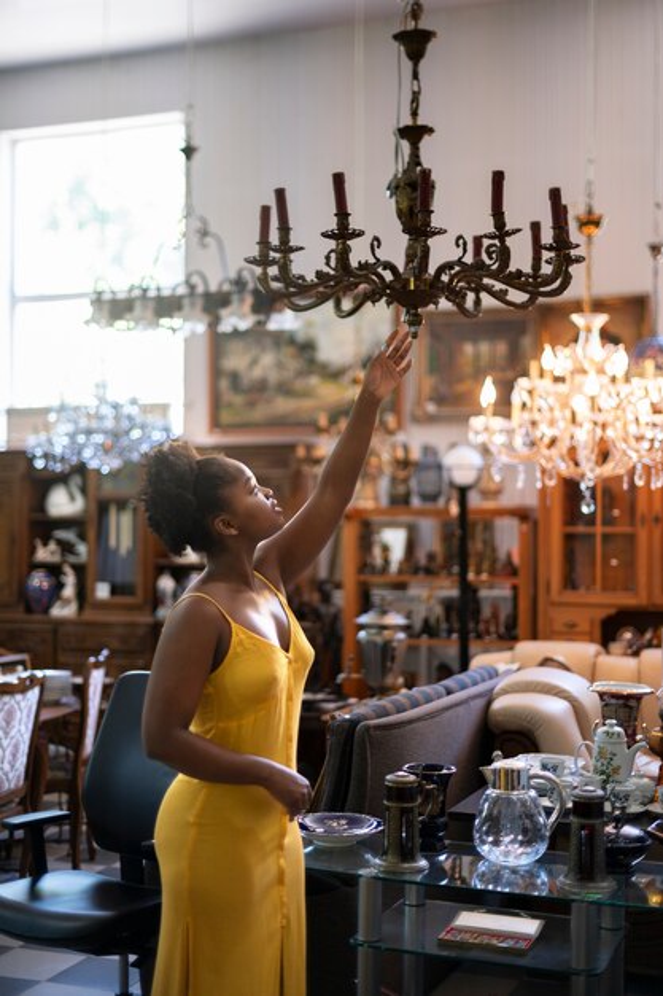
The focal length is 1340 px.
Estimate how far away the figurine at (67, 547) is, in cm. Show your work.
Edge pixels: (62, 528), (83, 563)
Physical size: about 33.1 cm
Size in the image = sqrt((83 - 62)^2 + (563 - 528)^2) = 41 px
Distance = focal length * physical size / size in the image = 1340 * 33.1 / 41 = 1081.8 cm
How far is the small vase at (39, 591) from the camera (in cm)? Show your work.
Edge pixels: (41, 568), (41, 615)
Physical size: about 36.8 cm
Size in the image = 615 - 568 = 47 px
Distance = focal length * physical size / size in the image = 1340 * 36.8 / 47 = 1049.2 cm
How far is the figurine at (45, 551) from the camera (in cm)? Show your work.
Edge pixels: (32, 553), (62, 553)
Physical size: about 23.4 cm
Size in the image = 62 - 32 = 30 px
Distance = focal length * physical size / size in the image = 1340 * 23.4 / 30 = 1045.2 cm
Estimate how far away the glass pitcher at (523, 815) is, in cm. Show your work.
Edge pixels: (516, 759), (516, 869)
Physical size: about 24.9 cm
Size in the image = 869 - 759 = 110 px
Distance = focal length * physical size / size in the image = 1340 * 24.9 / 110 = 303.3 cm
